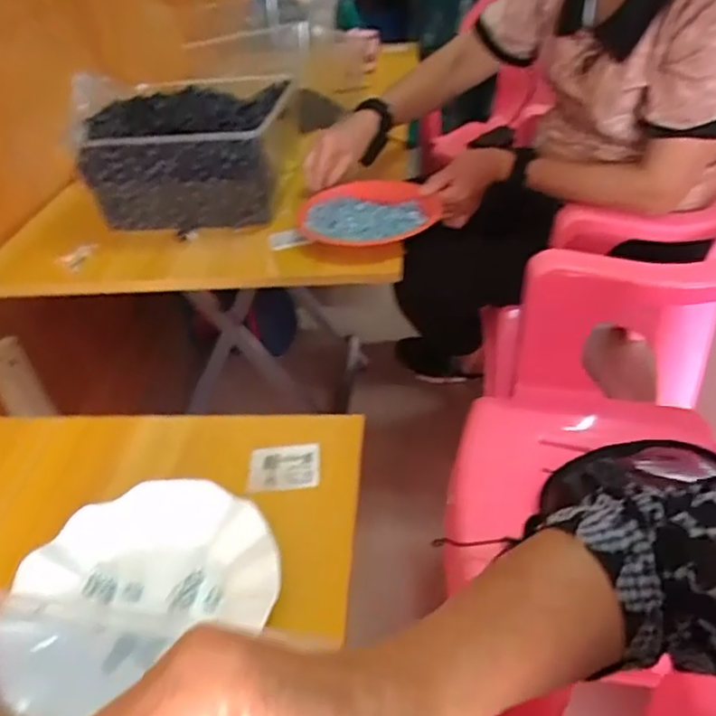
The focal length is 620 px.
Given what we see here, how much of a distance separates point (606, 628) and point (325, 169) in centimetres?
85.4

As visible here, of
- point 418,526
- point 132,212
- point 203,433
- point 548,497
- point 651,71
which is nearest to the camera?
point 203,433

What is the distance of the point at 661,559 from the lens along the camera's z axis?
292 millimetres

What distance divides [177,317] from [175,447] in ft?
1.71

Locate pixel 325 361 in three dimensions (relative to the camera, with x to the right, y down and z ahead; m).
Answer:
(-0.072, 0.007, 1.369)

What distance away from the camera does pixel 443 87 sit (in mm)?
1107

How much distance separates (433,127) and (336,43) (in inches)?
16.65

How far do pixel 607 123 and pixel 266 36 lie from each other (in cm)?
104.4

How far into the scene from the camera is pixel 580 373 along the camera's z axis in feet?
2.75

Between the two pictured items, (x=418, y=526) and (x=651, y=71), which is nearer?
(x=651, y=71)

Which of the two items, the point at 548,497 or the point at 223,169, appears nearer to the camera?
the point at 548,497

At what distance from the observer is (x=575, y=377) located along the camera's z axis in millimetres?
843

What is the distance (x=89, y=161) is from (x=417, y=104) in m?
0.57

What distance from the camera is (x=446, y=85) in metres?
1.10

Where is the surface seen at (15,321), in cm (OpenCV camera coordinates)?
(-55.1, -5.9, 100.5)

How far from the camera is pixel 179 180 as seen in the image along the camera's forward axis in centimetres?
86.2

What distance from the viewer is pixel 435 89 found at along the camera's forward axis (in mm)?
1074

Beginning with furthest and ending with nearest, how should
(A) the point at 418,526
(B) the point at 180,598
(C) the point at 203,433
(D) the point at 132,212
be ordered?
(A) the point at 418,526 → (D) the point at 132,212 → (C) the point at 203,433 → (B) the point at 180,598

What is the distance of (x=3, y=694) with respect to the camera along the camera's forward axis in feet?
1.22

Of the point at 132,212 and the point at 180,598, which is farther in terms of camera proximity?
the point at 132,212

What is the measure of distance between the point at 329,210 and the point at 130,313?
0.40m

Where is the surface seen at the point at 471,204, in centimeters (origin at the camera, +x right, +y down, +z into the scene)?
(16.6, -22.4, 91.1)

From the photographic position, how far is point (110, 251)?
0.89 metres
